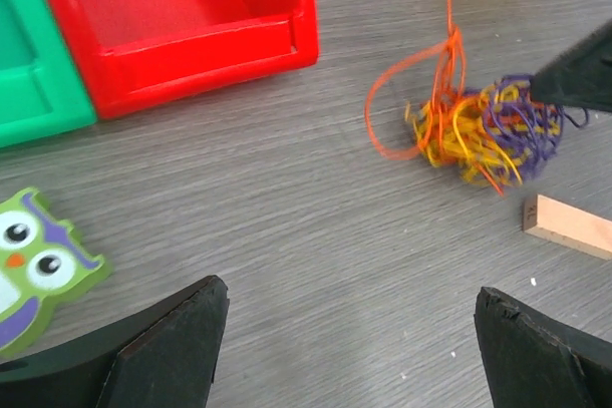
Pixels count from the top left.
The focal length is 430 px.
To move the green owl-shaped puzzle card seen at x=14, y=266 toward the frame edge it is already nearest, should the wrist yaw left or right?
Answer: right
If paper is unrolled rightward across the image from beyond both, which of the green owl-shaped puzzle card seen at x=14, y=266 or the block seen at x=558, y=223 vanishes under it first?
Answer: the green owl-shaped puzzle card
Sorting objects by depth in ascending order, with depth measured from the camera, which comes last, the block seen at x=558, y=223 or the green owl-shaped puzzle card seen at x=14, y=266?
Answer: the block
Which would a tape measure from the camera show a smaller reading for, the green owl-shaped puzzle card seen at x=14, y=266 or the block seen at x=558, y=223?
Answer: the green owl-shaped puzzle card
